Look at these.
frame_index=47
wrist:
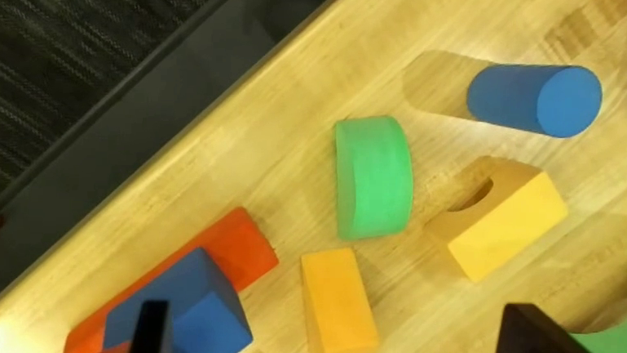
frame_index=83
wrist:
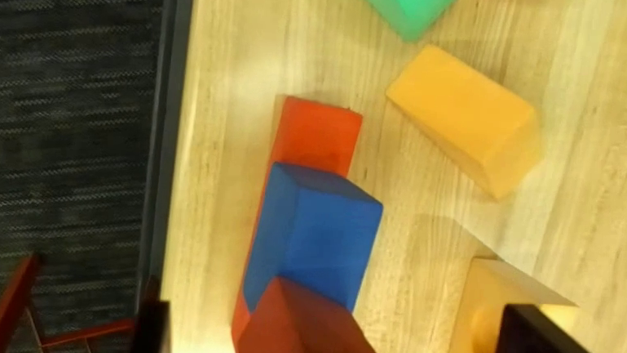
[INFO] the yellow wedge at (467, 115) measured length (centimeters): 9.6
